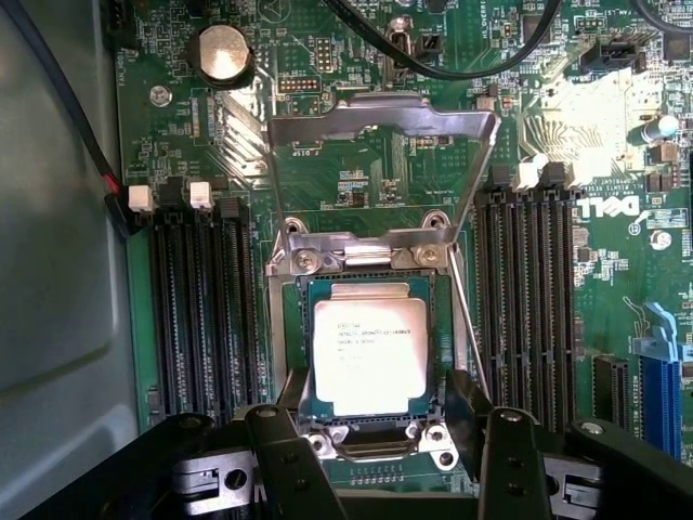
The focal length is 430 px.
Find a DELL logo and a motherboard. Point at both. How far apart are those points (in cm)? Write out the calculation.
DELL logo: pixel (607, 206), depth ≈ 17.1 cm
Motherboard: pixel (356, 179), depth ≈ 16.5 cm
Difference in the image plane ≈ 10.2 cm
Depth difference = 17.1 - 16.5 = 0.6 cm
Straight-line distance = √(difference in the image plane² + depth difference²) = √(10.2² + 0.6²) = 10.2 cm
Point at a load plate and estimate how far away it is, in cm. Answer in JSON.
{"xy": [381, 119], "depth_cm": 10.5}
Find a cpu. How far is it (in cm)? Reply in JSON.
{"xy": [368, 352], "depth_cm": 15.9}
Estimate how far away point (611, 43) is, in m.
0.157
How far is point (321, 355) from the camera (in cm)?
15.9
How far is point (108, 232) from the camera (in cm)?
15.3
